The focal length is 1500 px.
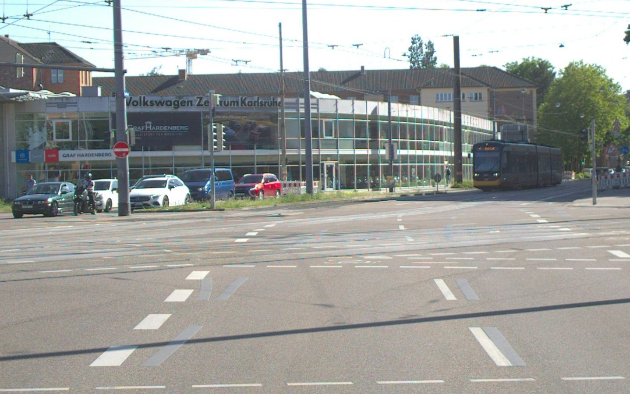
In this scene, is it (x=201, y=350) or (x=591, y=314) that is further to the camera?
(x=591, y=314)

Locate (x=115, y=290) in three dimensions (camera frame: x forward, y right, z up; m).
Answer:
(19.59, -2.60, -1.21)

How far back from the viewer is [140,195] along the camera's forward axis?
55.2 meters

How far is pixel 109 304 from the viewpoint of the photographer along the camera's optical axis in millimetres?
17876

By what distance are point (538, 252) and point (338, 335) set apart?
1218 centimetres

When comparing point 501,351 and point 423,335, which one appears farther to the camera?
point 423,335

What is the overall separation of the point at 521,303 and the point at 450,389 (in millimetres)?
6961

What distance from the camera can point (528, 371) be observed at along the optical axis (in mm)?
12088

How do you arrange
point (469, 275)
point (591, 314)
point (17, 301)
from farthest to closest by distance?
point (469, 275), point (17, 301), point (591, 314)

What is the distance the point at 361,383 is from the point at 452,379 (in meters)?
0.72

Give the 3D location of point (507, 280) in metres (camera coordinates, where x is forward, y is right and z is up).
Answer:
(21.22, 2.72, -1.17)

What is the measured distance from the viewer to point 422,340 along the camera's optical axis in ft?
47.0

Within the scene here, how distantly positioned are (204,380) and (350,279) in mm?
9489

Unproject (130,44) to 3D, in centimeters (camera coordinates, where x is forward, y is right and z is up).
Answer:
(5502, -676, 554)

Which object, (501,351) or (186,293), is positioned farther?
(186,293)

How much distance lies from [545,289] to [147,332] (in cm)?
657

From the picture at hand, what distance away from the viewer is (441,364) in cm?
1244

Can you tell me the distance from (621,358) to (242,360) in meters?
3.27

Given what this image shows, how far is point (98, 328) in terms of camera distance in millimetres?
15320

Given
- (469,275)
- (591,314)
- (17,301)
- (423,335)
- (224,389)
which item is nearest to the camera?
(224,389)

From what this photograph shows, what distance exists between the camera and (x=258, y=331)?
49.3ft

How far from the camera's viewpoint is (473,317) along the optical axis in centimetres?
1634

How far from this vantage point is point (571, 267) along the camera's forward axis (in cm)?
2323
